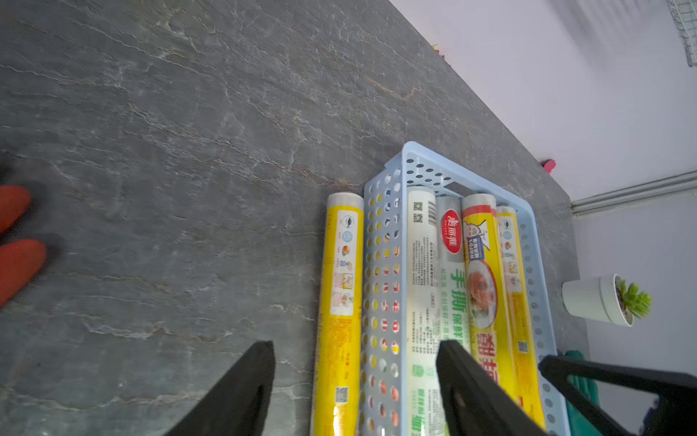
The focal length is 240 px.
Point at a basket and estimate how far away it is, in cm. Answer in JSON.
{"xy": [417, 167], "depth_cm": 26.9}
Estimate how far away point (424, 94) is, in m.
0.42
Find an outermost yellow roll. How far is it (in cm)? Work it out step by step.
Pixel: (337, 353)
Endpoints: (319, 313), (361, 316)
Span in the image = √((361 - 319)² + (316 - 313)²) = 42 px
Real span ≈ 3.7 cm
Distance from the camera = focal length · real span / span in the image = 240 · 3.7 / 42 = 21.1 cm
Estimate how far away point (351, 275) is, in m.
0.22
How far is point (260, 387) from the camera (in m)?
0.09
